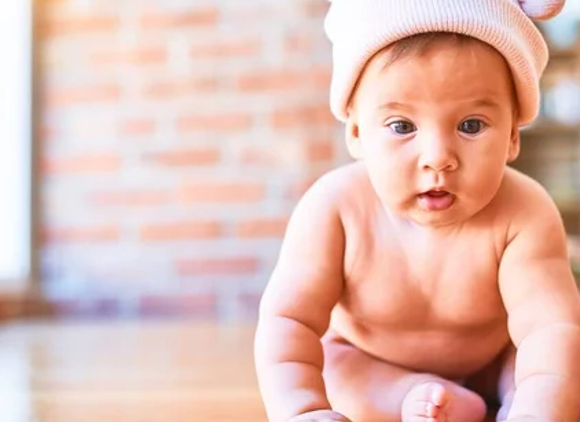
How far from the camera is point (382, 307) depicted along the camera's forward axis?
950 millimetres

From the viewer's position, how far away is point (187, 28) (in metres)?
2.86

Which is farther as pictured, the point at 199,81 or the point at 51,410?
the point at 199,81

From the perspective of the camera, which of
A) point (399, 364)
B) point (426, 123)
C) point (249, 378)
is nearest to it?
point (426, 123)

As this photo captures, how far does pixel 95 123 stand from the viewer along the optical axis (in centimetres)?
289

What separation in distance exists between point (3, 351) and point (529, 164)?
4652mm

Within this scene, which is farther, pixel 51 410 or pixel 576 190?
pixel 576 190

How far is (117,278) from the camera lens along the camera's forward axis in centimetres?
288

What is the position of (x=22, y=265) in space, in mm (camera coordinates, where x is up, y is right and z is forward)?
(-164, -798, 2862)

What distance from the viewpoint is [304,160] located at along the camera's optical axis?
2758 mm

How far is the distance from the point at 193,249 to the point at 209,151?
29 cm

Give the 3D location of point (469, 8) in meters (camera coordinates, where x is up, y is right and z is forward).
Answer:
(0.18, 0.16, 0.83)

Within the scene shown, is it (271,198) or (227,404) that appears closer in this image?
(227,404)

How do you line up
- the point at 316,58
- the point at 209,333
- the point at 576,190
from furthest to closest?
the point at 576,190 → the point at 316,58 → the point at 209,333

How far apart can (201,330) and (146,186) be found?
2.38 feet

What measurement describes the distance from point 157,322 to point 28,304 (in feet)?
1.68

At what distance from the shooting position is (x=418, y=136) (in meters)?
0.84

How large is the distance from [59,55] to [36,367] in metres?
1.54

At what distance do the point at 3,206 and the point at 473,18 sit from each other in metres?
2.16

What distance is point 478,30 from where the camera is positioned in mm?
830

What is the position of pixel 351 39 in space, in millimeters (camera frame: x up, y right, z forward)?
(158, 56, 877)

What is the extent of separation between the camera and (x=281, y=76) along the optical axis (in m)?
2.79

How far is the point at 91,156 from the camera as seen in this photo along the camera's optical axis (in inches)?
114
